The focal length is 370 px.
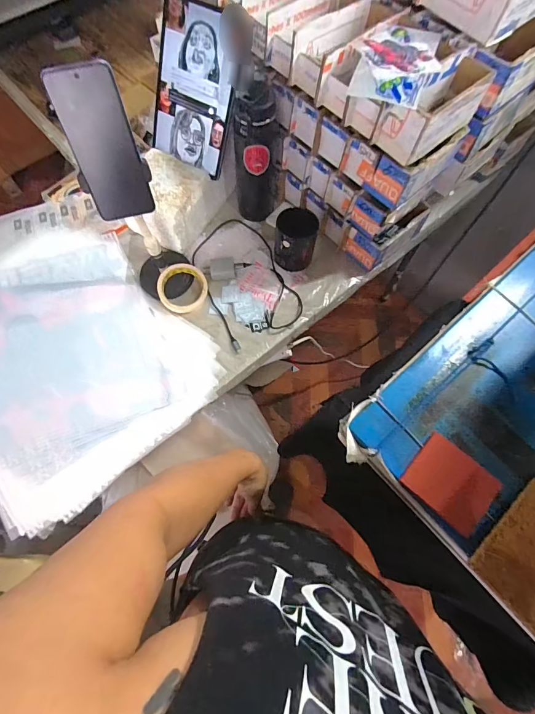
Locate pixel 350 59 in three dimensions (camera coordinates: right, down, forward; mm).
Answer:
(123, -438, 541)

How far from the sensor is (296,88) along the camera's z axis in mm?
611

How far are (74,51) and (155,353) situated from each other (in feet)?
3.627

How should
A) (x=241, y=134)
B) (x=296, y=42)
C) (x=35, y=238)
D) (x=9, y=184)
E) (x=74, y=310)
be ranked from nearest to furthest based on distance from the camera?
1. (x=296, y=42)
2. (x=241, y=134)
3. (x=74, y=310)
4. (x=35, y=238)
5. (x=9, y=184)

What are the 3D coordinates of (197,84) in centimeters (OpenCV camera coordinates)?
(-12.9, -49.8, 67.2)

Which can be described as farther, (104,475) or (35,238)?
(35,238)

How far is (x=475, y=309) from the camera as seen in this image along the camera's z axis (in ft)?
1.751

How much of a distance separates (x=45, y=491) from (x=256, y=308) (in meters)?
0.487

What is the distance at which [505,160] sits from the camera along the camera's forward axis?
2.783 ft

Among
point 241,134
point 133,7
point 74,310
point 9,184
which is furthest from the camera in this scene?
point 9,184

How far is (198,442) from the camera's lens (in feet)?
3.247

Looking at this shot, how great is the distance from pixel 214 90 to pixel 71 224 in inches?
16.40

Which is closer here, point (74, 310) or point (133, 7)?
point (74, 310)

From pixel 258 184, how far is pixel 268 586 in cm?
68.8

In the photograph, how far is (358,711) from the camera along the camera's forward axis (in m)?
0.197

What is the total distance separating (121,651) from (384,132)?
0.640 metres

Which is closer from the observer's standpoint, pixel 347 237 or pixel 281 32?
pixel 281 32

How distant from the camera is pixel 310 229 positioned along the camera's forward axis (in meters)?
0.713

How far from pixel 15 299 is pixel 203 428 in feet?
1.782

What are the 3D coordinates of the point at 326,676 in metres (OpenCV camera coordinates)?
(0.033, 0.179, 0.206)

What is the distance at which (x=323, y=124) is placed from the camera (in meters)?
0.606

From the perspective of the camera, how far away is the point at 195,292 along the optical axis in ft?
2.461

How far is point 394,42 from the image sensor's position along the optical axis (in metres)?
0.529
